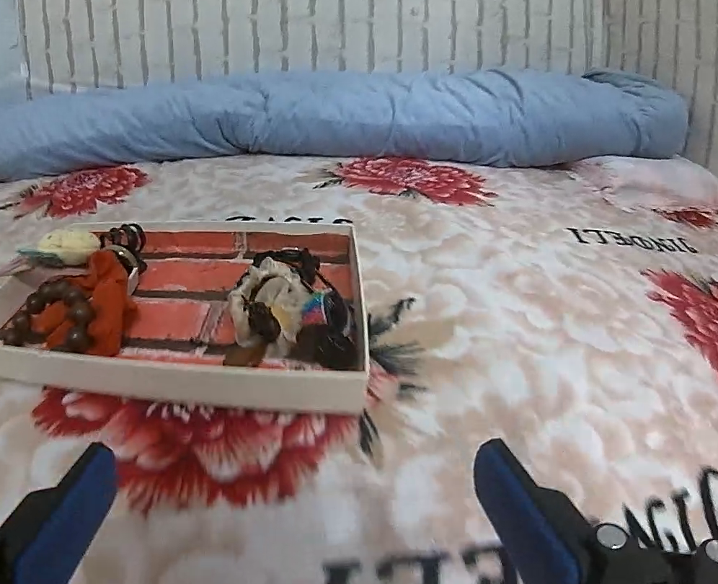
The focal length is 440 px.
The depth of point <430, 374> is 32.4 centimeters.
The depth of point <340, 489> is 23.3 centimeters.
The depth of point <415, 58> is 115.8 centimeters.
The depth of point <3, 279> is 38.5 centimeters.
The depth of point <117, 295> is 29.9 centimeters.
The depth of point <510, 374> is 32.1 centimeters.
